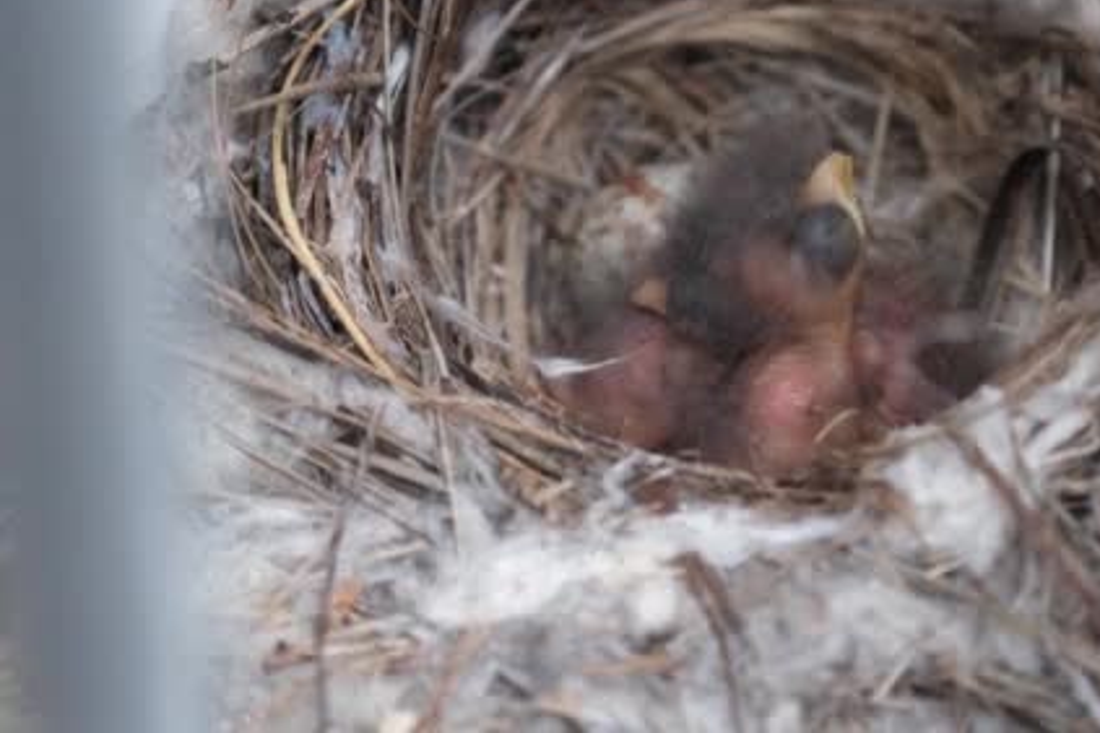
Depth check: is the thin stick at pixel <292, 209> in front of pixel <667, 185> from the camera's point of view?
yes
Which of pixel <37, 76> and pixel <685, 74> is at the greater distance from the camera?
Pixel <685, 74> is deeper.
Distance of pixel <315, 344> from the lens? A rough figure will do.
29 cm or so.
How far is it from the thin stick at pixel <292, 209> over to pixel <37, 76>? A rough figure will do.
It's about 14 cm.
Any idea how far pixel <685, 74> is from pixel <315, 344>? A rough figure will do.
I get 8 cm.
